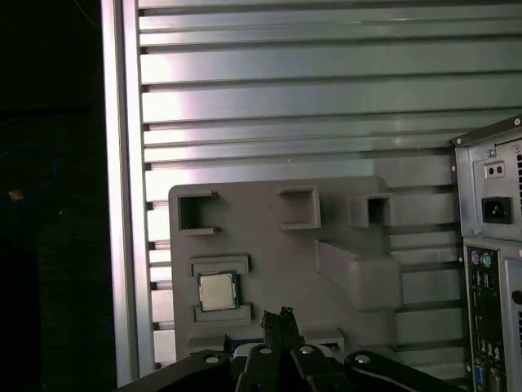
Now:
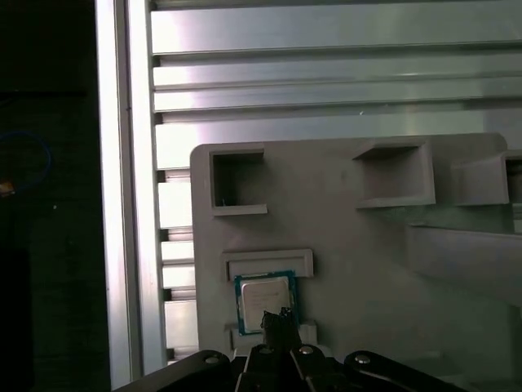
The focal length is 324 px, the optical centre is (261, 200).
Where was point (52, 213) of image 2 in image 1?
[58, 218]
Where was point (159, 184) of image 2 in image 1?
[148, 212]
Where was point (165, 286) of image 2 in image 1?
[152, 280]
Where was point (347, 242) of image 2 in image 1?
[274, 251]
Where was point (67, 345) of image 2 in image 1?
[71, 338]
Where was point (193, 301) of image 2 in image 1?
[170, 290]
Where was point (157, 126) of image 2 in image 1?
[146, 172]
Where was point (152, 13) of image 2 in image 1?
[143, 94]
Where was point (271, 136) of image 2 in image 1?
[224, 179]
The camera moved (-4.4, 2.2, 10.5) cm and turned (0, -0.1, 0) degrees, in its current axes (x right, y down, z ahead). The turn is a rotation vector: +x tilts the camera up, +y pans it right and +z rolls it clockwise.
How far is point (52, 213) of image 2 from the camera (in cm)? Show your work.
Same point in image 1: (58, 218)
Lens distortion: small
Without the rotation = (58, 218) rotated by (0, 0.1, 0) degrees = (59, 218)
Disparity in x = 59 − 52 = 7 px, too small to triangulate
Depth by eye ≈ 105.4 cm
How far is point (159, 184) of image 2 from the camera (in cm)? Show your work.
Same point in image 1: (148, 212)
Lens distortion: small
Without the rotation = (148, 212) rotated by (0, 0.1, 0) degrees = (149, 212)
Disparity in y = 212 − 184 = 28 px
Pixels from centre = 212 − 200 = 12 px
Depth = (focal length × move down − pixels from centre × move ahead) ÷ disparity = (324 × 2.2 − 12 × 10.5) ÷ 28 = (712.8 − 126) ÷ 28 = 586.8 ÷ 28 = 21.0 cm
